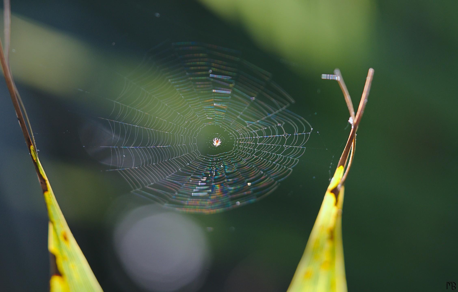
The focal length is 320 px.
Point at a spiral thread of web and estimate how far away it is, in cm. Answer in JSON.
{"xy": [178, 119], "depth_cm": 10.1}
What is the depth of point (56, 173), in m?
0.095
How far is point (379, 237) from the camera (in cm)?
8.7
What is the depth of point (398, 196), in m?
0.084
